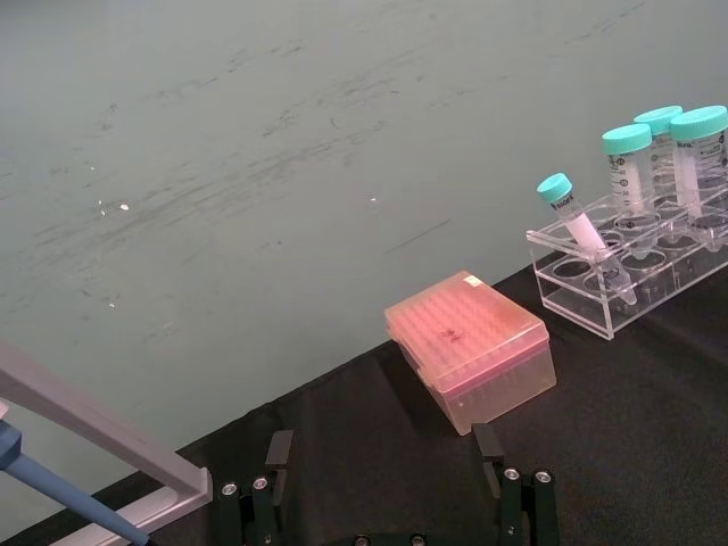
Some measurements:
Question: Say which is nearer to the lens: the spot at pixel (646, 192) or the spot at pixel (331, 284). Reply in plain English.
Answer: The spot at pixel (646, 192) is closer to the camera.

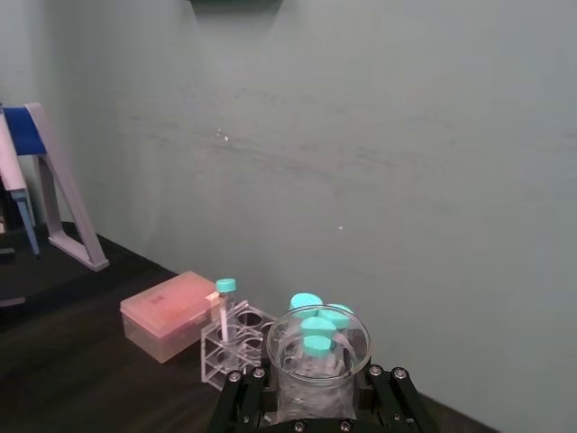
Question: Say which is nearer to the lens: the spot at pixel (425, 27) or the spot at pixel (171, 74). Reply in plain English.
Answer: The spot at pixel (425, 27) is closer to the camera.

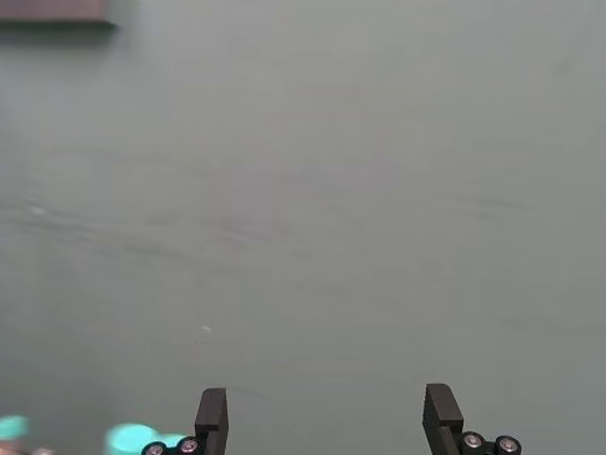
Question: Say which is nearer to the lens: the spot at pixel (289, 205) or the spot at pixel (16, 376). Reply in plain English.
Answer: The spot at pixel (289, 205) is closer to the camera.

